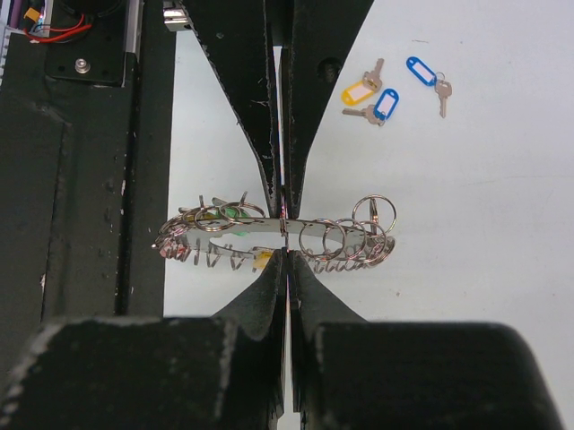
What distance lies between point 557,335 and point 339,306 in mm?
469

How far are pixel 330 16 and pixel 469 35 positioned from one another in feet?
1.648

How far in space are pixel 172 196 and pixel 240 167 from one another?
3.10 inches

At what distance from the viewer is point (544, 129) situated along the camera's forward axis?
486 mm

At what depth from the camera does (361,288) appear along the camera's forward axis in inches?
15.01

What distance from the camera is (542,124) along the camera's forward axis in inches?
19.19

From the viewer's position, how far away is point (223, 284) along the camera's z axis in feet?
1.160

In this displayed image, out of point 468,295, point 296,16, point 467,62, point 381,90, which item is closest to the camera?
point 296,16

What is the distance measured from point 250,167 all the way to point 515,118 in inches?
14.77

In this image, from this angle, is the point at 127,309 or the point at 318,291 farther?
the point at 127,309

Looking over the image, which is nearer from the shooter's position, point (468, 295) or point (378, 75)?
point (468, 295)

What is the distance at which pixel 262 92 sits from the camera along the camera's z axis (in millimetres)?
121

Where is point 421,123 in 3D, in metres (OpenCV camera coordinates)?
(0.165, -0.120, 0.445)

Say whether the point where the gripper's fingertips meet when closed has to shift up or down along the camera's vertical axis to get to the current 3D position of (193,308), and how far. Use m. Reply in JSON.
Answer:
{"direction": "down", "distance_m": 0.073}

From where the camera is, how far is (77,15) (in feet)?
1.189

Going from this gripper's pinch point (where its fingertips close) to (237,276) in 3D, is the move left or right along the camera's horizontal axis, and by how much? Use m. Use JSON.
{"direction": "left", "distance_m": 0.054}

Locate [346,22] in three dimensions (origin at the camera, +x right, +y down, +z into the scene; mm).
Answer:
(17, -58, 104)

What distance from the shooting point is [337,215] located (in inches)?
15.53

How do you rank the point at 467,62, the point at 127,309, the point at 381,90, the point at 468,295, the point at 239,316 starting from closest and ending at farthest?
the point at 239,316, the point at 127,309, the point at 468,295, the point at 381,90, the point at 467,62

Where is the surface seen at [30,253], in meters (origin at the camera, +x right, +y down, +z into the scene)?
(-0.239, 0.033, 0.317)

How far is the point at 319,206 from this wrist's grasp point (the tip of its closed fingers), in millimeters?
247

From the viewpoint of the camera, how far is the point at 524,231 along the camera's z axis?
44.3 centimetres

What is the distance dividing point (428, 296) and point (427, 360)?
0.397 metres

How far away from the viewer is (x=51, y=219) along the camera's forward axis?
32.7 centimetres

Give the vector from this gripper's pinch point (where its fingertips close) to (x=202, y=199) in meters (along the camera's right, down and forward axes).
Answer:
(-0.091, -0.036, 0.214)

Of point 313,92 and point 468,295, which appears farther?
point 468,295

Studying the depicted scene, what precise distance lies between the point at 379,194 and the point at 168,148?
9.56 inches
